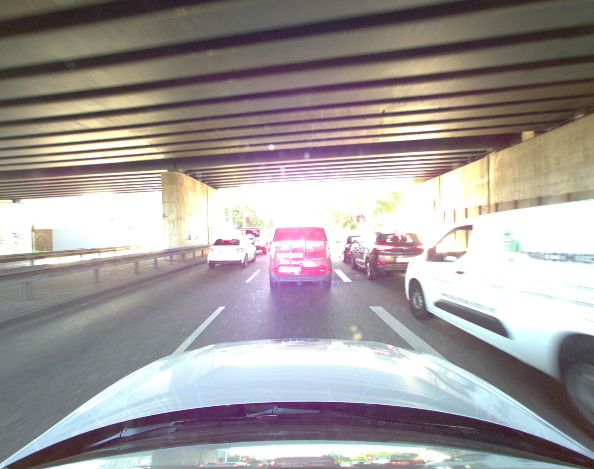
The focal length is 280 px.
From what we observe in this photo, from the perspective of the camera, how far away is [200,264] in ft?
44.3

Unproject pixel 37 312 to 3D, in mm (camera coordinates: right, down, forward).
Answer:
(-4804, 1433, 5009)

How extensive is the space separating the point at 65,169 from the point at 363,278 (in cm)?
1872

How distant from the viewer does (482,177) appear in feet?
42.2

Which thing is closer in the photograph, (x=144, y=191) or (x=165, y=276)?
(x=165, y=276)

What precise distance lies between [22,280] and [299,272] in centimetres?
581

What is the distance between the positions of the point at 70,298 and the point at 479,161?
52.5 feet

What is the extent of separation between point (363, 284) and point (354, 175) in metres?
11.7

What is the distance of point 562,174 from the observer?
904cm

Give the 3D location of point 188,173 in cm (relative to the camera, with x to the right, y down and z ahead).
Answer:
(-656, -359, 1642)

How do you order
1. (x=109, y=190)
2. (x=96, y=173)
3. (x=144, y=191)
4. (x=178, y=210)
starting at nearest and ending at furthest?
(x=178, y=210), (x=96, y=173), (x=109, y=190), (x=144, y=191)

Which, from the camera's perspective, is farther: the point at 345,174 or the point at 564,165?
the point at 345,174

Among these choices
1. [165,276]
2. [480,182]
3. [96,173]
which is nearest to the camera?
[165,276]

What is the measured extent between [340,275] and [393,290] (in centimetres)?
283

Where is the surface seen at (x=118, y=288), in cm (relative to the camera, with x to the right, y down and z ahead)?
(-479, 142, 730)

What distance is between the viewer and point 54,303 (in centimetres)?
548

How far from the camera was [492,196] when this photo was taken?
12.3 m

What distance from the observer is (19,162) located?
42.5 ft

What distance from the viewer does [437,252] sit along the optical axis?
14.3 feet

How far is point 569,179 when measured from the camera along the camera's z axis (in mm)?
8771

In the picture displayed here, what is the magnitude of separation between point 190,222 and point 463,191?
15.0 m

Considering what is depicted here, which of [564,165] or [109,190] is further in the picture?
[109,190]

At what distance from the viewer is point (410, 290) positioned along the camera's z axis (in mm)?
5242
